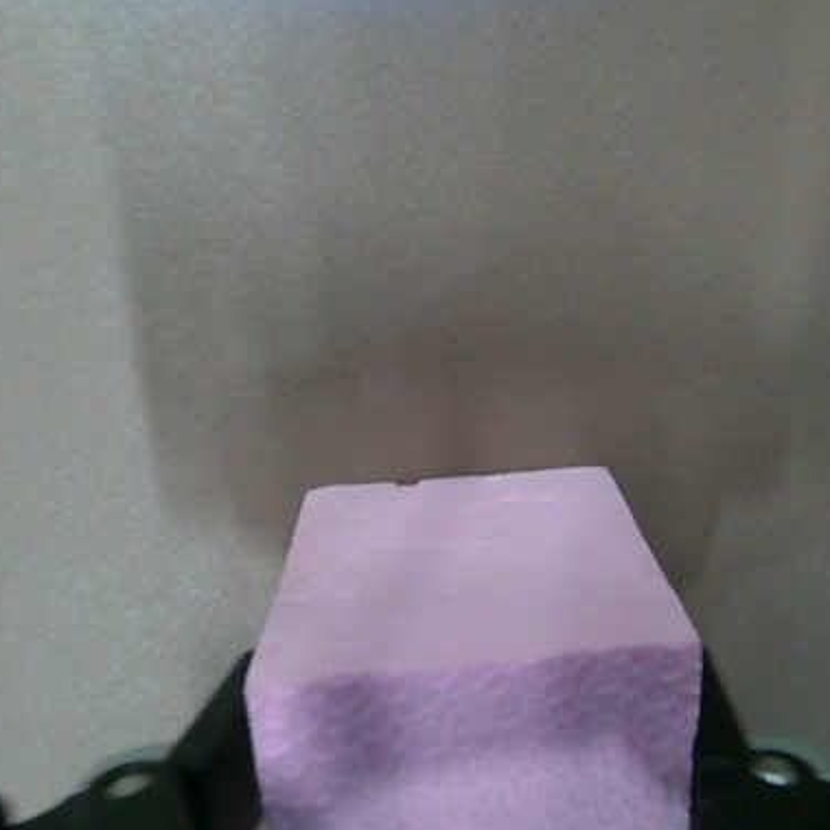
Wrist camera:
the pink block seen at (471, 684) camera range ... 4 in
